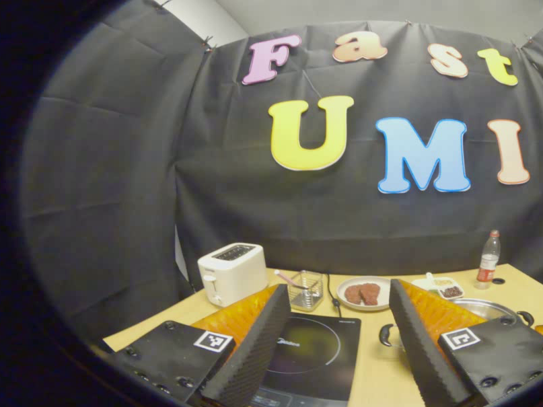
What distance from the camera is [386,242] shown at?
0.698m

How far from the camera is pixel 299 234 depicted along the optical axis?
0.856 metres

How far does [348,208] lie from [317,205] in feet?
0.393

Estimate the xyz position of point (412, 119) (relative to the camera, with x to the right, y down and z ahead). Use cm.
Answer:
(51.2, -36.8, 62.6)

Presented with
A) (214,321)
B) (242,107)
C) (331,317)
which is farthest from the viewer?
(242,107)

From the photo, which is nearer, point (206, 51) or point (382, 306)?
point (382, 306)

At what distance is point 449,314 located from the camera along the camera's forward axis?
0.234 ft

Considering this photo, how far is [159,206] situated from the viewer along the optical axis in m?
0.950

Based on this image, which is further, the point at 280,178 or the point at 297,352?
the point at 280,178

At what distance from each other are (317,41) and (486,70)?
2.821ft

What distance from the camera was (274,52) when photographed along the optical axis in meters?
0.860

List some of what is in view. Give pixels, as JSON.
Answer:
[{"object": "cooktop", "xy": [307, 363]}, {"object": "pot", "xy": [489, 309]}]

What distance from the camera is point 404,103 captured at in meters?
0.628

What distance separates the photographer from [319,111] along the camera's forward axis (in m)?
0.781

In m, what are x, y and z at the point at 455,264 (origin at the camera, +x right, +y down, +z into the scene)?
(0.693, 0.301, 0.586)

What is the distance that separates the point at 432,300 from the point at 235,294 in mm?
580

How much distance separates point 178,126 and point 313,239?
36.99 inches

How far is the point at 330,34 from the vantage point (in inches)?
28.87
